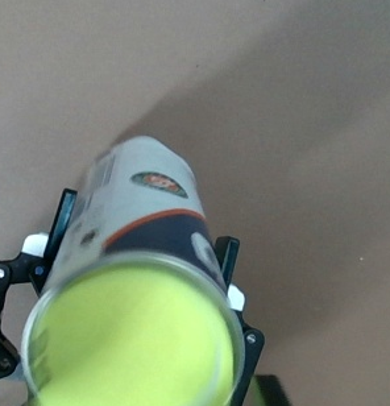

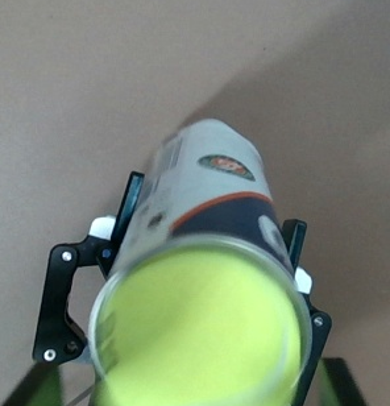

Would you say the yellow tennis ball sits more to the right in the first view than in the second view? no
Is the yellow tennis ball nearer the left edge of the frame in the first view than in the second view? yes
